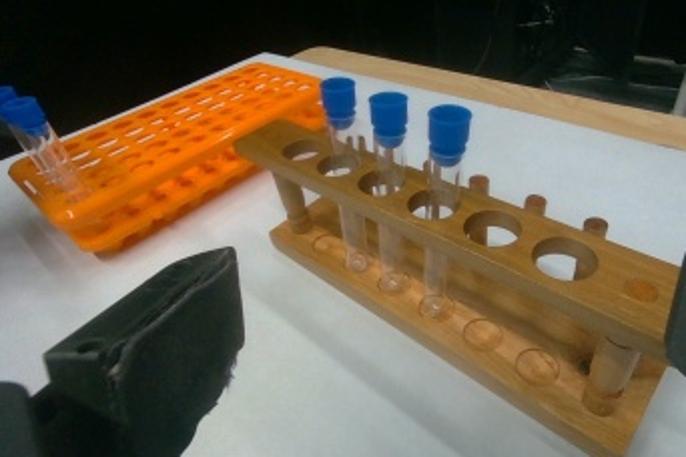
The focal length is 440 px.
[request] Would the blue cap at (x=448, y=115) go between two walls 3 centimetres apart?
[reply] yes
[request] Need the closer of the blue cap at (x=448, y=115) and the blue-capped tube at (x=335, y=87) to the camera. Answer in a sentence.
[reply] The blue cap is in front.
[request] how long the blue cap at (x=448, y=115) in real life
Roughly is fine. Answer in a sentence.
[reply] I make the blue cap at (x=448, y=115) about 2 centimetres.
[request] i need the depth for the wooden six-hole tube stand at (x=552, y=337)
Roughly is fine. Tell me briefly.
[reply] Around 21 centimetres.
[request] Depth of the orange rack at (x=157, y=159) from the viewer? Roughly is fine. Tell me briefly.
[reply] Estimated at 33 centimetres.
